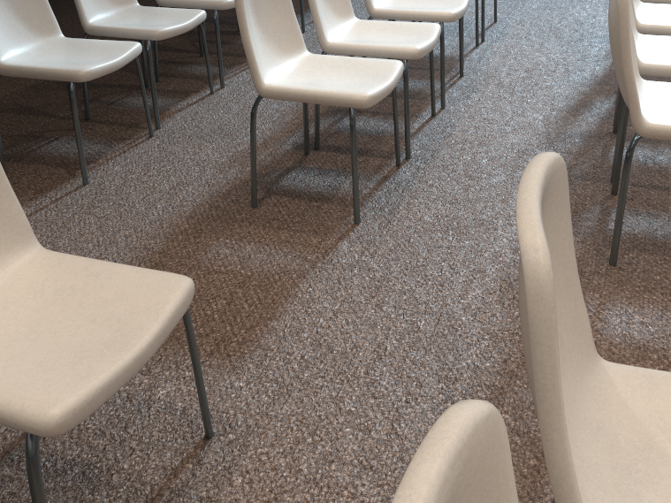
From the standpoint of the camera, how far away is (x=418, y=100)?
3.87 metres

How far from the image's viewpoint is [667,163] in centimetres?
313

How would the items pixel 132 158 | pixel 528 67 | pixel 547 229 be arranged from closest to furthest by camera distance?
pixel 547 229 < pixel 132 158 < pixel 528 67

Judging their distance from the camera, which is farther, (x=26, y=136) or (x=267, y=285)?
(x=26, y=136)

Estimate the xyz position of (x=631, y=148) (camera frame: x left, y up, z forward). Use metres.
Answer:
(-0.90, 0.31, 2.32)

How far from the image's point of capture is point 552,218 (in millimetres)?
1183

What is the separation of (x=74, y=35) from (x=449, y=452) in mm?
5217

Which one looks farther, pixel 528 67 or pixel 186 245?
pixel 528 67

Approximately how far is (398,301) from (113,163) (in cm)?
158

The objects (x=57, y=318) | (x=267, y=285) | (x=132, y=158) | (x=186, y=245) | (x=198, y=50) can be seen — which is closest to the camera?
(x=57, y=318)

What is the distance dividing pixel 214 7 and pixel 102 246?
5.75ft

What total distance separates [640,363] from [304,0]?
179 inches

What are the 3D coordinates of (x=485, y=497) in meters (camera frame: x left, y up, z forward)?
(-0.14, -0.22, 0.75)

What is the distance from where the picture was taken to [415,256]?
260 centimetres

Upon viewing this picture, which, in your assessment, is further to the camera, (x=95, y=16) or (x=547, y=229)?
(x=95, y=16)

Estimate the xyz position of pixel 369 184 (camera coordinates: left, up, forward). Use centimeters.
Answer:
(-13, 26, 307)

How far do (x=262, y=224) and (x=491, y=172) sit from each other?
96 cm

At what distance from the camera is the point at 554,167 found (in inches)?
44.4

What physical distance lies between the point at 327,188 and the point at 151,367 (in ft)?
3.69

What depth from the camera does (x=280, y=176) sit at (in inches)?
125

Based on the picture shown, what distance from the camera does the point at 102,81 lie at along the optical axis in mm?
4322

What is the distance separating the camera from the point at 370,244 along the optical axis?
2.68 meters

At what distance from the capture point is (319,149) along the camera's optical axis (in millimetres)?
3383
